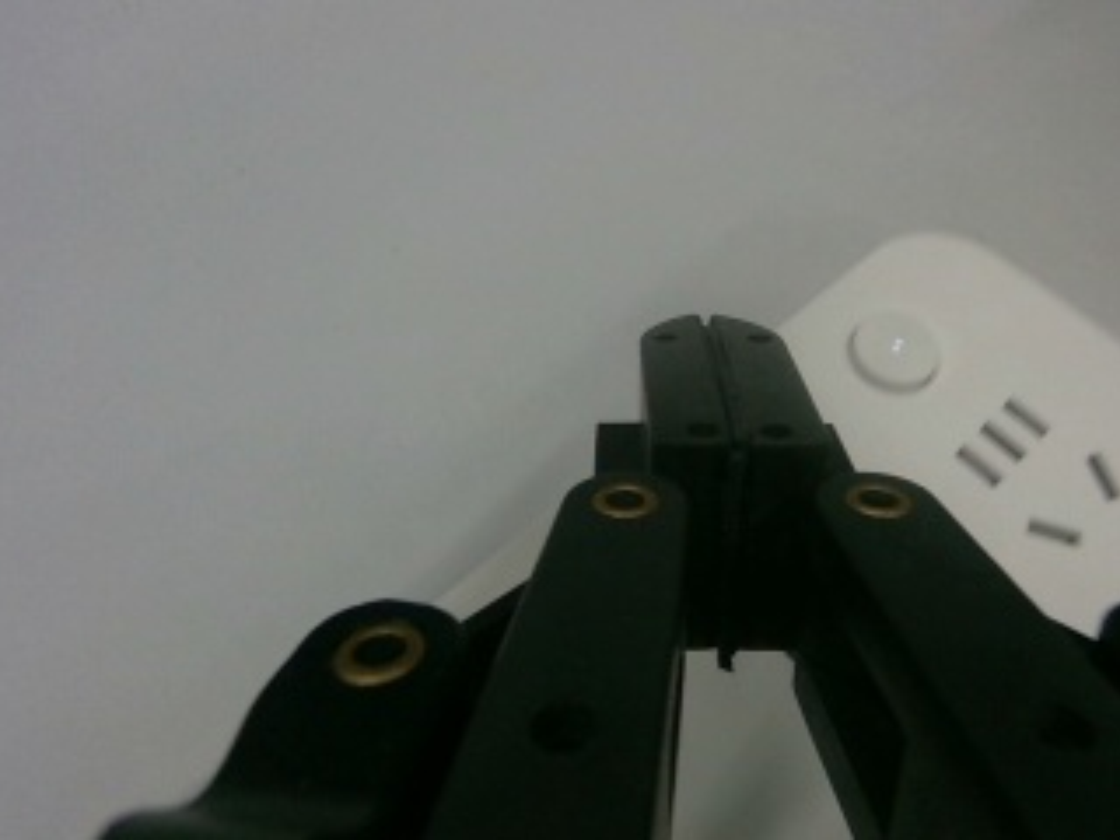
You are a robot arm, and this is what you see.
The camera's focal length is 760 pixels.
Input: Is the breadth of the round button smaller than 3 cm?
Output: yes
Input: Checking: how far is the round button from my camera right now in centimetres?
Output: 12.8
